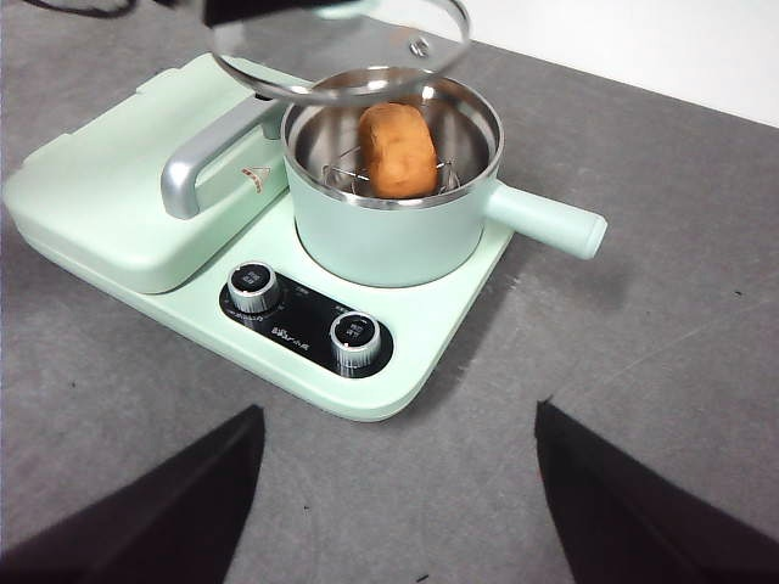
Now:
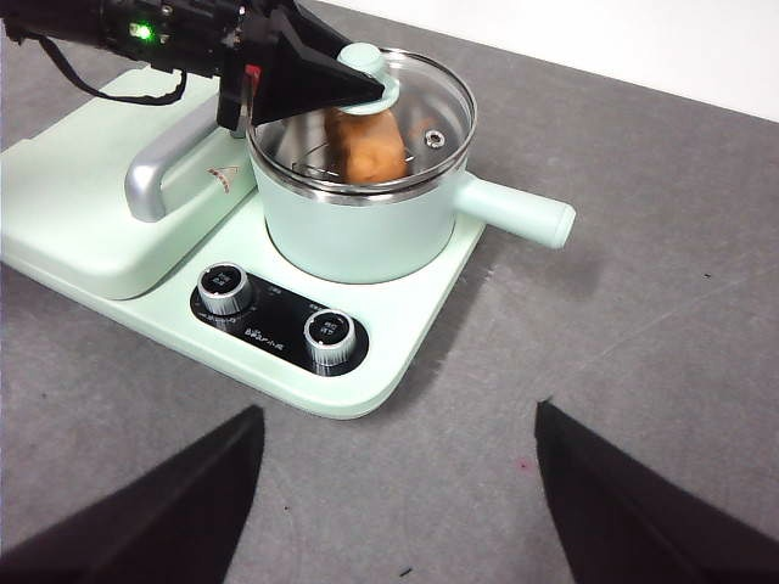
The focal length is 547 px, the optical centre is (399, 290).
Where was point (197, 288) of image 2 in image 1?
[227, 286]
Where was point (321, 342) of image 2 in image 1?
[347, 344]
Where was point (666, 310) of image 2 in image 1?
[695, 326]
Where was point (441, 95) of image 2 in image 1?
[474, 104]
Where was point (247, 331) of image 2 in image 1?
[274, 330]
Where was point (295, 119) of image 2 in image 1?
[329, 121]
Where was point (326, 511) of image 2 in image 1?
[345, 513]
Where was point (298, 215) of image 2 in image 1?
[329, 217]
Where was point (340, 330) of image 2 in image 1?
[365, 332]
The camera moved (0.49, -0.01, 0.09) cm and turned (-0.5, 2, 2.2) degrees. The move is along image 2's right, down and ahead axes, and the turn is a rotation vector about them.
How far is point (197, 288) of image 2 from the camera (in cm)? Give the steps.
Same point in image 1: (227, 286)
Lens distortion: small
Without the rotation = (227, 286) rotated by (0.5, -2, -2.2) degrees = (206, 288)
Disparity in x = 206 - 197 = 9 px, too small to triangulate
Depth by eye ≈ 38.7 cm
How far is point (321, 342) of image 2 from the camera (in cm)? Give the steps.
Same point in image 1: (347, 344)
Lens distortion: small
Without the rotation = (347, 344) rotated by (0.5, -2, -2.2) degrees = (330, 342)
Disparity in x = 330 - 321 = 9 px, too small to triangulate
Depth by eye ≈ 35.0 cm
